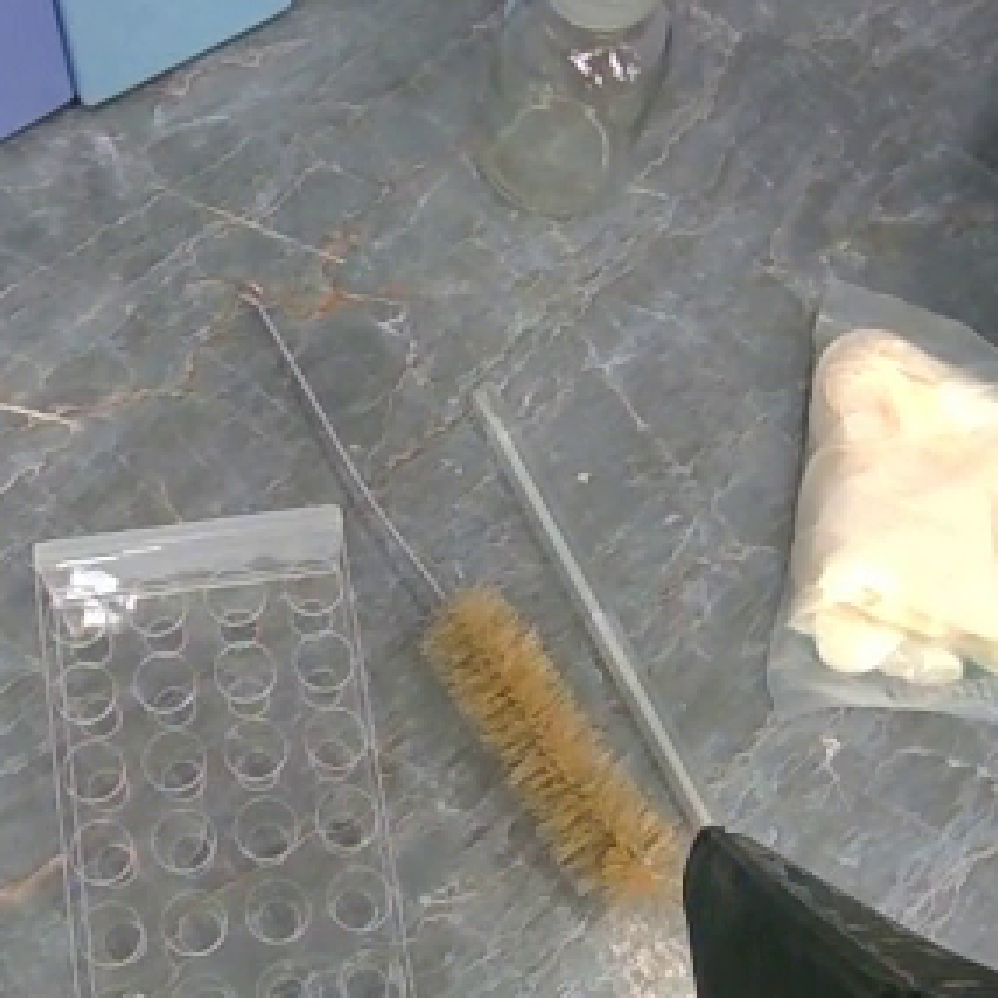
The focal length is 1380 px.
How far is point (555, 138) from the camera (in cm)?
36.6
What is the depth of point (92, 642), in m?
0.36
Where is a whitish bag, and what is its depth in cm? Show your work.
Pixel: (971, 484)
Opposite edges: (972, 714), (989, 343)
Span in the image = sqrt((989 - 972)^2 + (714 - 343)^2) = 371 px
Physical span ≈ 9.9 cm
Depth = focal length * physical span / span in the image = 1380 * 9.9 / 371 = 36.8 cm
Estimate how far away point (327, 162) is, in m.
0.40
